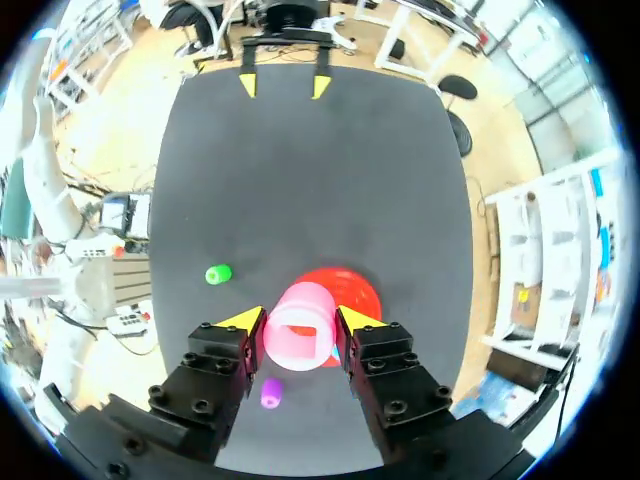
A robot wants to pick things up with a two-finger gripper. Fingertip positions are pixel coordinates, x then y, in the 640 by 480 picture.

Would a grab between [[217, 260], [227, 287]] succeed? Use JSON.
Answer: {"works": true}

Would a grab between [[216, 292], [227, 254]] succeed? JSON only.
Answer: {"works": true}

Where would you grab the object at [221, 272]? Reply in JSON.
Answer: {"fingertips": [[217, 260], [224, 287]]}

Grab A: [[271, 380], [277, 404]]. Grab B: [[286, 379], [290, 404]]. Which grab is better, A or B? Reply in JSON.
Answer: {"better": "A", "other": "slips"}

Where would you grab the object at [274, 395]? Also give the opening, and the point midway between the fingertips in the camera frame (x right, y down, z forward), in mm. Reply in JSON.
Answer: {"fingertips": [[257, 393], [287, 390]], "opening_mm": 54, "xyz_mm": [-63, 279, 292]}

